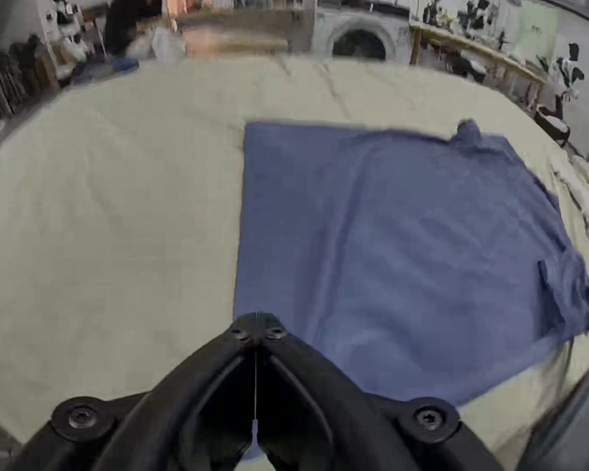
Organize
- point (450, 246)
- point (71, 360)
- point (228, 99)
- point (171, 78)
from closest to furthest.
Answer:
point (71, 360), point (450, 246), point (228, 99), point (171, 78)

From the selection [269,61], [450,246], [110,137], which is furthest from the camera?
[269,61]

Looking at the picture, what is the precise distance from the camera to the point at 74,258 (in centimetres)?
21.3

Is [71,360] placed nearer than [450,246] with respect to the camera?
Yes

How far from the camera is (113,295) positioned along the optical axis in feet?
0.663

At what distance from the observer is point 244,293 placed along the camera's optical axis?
231 mm

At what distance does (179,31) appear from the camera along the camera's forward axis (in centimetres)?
105.5

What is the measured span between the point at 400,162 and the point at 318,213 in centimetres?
18.8

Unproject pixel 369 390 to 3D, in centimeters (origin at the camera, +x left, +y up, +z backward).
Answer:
(-7.2, -14.0, -19.8)

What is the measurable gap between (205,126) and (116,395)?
412 mm

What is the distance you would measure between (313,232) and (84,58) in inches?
151.36

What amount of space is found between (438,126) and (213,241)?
0.533 m

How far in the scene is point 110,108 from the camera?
41.8 centimetres

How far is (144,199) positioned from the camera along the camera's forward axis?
27.5 centimetres

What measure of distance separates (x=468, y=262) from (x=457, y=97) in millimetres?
671

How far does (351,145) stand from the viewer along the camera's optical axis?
38.6 centimetres

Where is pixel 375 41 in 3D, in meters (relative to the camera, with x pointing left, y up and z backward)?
(-0.540, 1.121, -1.146)

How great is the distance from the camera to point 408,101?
21.39 inches

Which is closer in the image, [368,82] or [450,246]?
[450,246]

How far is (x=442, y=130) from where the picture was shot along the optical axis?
47.0 centimetres

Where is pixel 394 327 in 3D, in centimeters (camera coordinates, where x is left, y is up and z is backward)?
(-10.1, -9.2, -23.2)

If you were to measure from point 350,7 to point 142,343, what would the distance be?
1.611 m

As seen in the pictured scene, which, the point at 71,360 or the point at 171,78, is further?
the point at 171,78
